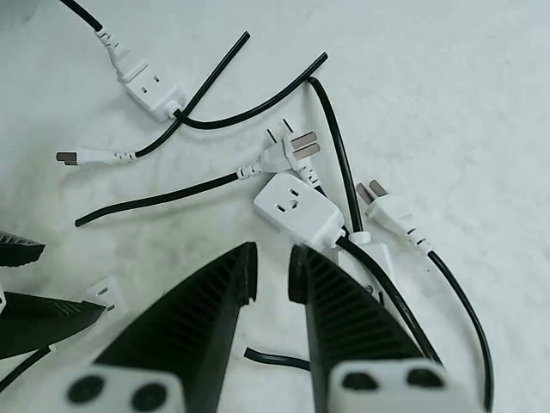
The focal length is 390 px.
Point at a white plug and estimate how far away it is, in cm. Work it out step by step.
Location: (287, 202)
Edges: (289, 231), (317, 191)
Apparent span = sqrt((317 - 289)^2 + (231 - 191)^2) = 49 px
True span ≈ 2.8 cm
Depth = focal length * true span / apparent span = 390 * 2.8 / 49 = 22.3 cm
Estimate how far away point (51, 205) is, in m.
0.298
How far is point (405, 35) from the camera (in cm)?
27.3
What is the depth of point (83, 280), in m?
0.265
